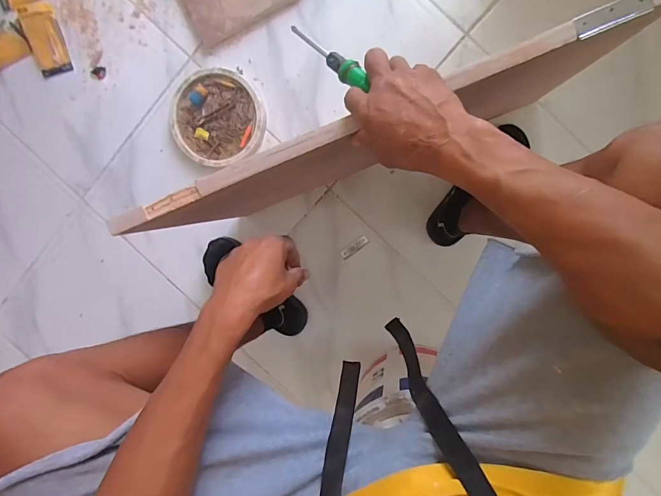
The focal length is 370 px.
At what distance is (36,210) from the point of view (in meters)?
0.860

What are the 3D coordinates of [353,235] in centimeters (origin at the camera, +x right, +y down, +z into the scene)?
(5.0, -2.6, 77.4)

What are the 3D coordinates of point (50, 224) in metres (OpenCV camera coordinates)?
(-0.604, -0.051, 0.856)

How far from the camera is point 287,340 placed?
793mm

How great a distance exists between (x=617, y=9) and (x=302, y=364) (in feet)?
2.405

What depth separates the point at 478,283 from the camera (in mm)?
420

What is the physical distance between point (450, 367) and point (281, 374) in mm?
487

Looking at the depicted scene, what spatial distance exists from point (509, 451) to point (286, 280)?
267mm

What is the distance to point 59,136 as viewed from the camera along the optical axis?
2.743 ft

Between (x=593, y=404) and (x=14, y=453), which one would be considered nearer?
(x=593, y=404)

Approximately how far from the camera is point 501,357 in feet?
1.116

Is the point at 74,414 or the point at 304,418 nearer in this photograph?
the point at 74,414

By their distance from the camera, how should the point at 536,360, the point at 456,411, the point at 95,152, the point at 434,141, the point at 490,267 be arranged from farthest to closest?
the point at 95,152 → the point at 490,267 → the point at 456,411 → the point at 536,360 → the point at 434,141

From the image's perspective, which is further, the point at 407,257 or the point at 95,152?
the point at 95,152

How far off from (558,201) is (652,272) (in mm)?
67

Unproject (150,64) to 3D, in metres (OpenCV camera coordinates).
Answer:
(-0.370, -0.381, 0.803)

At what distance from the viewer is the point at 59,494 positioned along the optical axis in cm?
33.2

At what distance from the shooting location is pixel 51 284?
34.17 inches

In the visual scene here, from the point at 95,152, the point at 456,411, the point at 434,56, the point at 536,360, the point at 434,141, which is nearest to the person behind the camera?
the point at 434,141

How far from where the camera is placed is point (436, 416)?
1.214ft

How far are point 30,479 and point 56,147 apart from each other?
733 mm

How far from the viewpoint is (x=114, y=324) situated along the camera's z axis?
90.8 centimetres

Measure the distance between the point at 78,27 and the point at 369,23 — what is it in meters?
0.608
